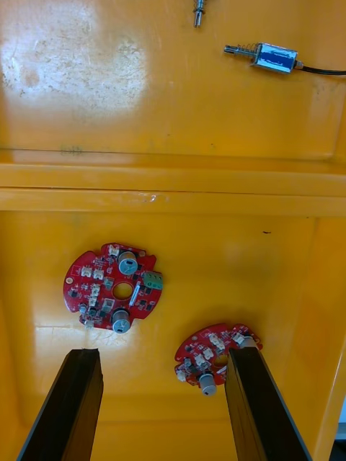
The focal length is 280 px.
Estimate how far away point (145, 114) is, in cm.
23.2
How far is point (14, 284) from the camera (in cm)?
26.9
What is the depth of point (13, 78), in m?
0.22
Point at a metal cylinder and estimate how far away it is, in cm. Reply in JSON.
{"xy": [120, 320], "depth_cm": 26.3}
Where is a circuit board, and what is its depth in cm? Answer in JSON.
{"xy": [90, 285], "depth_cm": 25.9}
